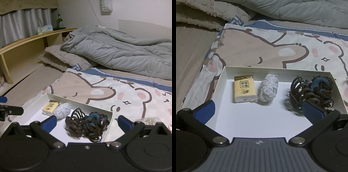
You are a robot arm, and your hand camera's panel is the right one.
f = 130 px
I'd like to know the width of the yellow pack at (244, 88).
5.5 centimetres
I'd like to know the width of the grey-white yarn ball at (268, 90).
4.5 centimetres
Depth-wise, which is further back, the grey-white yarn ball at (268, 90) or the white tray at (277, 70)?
The white tray lies farther out.
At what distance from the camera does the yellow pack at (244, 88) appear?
33.6 centimetres from the camera.
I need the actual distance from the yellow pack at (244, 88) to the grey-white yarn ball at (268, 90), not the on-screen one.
Best guess: 6.3 centimetres.
